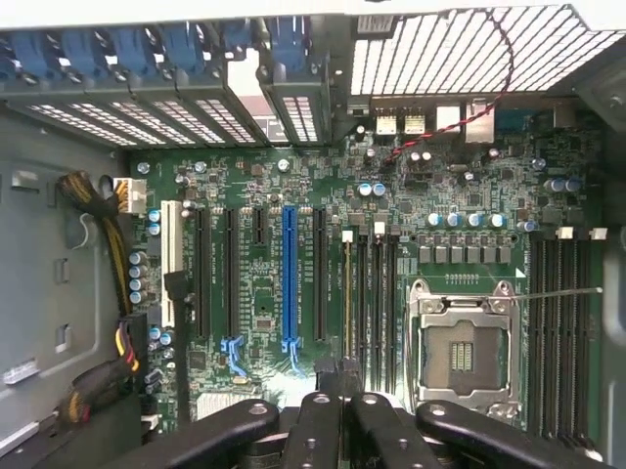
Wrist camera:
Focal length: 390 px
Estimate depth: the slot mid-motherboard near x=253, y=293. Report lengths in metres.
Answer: 0.27 metres
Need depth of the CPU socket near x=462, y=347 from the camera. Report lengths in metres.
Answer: 0.26 metres
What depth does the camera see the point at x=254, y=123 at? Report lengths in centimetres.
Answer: 21 centimetres
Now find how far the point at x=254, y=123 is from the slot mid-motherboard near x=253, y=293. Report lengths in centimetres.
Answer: 12 centimetres
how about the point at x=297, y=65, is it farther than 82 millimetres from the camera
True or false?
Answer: true
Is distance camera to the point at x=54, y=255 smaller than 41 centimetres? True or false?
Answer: true
